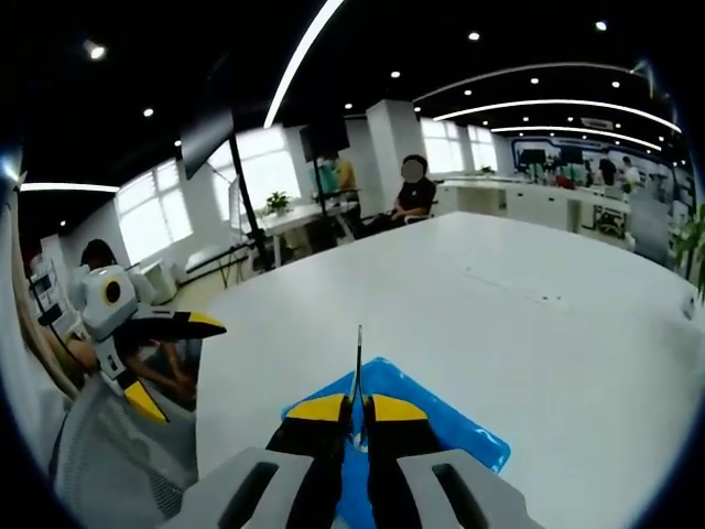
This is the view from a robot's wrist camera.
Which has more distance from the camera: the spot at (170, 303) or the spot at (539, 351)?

the spot at (170, 303)

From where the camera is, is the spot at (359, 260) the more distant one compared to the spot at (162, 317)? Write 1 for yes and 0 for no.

1

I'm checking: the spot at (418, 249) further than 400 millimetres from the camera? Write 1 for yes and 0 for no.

1

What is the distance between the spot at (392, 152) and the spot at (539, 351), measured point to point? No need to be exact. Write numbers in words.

three thousand seven hundred fourteen millimetres

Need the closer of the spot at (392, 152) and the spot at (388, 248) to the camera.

the spot at (388, 248)

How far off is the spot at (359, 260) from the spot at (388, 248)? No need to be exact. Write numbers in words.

one hundred sixteen millimetres

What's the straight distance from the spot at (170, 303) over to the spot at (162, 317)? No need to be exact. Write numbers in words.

three thousand six hundred sixty-five millimetres

